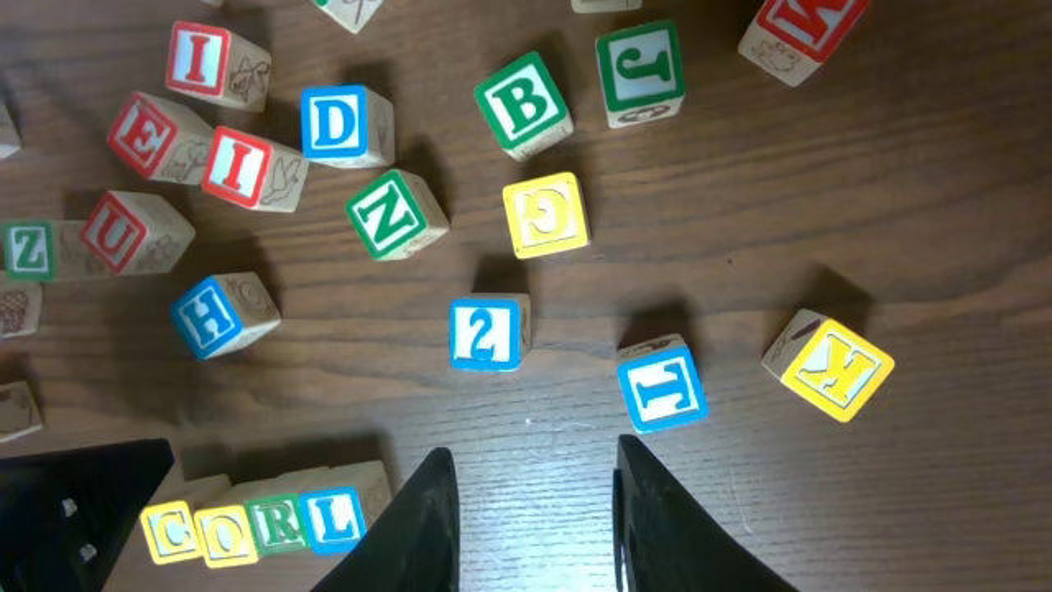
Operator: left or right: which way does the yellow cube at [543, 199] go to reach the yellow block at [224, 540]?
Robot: Left.
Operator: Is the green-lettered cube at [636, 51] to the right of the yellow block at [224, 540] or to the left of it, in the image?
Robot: Right.
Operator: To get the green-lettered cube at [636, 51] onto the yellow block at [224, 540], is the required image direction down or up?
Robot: Down.
